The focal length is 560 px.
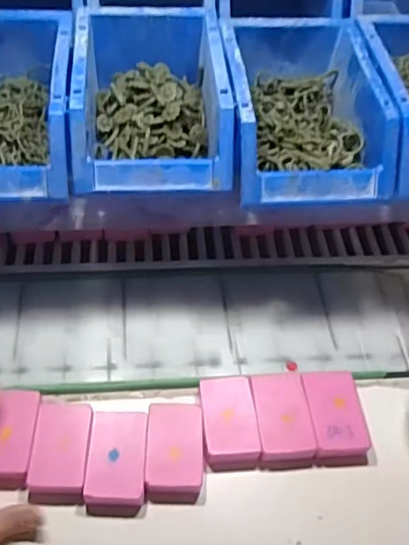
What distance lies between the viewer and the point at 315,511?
429 millimetres

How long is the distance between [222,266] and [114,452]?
8.74 inches

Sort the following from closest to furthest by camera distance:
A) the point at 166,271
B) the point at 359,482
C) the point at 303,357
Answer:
1. the point at 359,482
2. the point at 303,357
3. the point at 166,271

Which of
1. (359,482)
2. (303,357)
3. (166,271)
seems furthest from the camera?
(166,271)

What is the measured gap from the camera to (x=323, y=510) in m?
0.430

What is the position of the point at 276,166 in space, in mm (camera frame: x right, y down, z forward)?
(58, -85, 463)

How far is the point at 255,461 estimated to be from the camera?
0.440 m

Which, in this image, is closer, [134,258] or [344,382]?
[344,382]

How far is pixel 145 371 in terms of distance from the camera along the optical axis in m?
0.484

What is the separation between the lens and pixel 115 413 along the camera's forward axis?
1.461 ft

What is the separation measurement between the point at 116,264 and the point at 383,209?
0.257m

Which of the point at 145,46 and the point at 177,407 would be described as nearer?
the point at 177,407

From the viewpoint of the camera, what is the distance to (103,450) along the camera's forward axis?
0.424 m

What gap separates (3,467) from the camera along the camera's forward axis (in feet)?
1.341

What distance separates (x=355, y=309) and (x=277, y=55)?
9.86 inches

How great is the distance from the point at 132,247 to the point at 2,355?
0.564ft

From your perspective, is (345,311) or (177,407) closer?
(177,407)

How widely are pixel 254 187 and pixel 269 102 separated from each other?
114 millimetres

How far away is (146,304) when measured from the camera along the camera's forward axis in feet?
1.725

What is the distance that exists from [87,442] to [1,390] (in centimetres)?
8.1

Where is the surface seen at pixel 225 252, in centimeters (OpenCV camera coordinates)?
(2.1, -2.0, 58.4)

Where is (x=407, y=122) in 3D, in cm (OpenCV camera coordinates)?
(15.5, -11.4, 44.1)

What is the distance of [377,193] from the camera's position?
0.447 meters
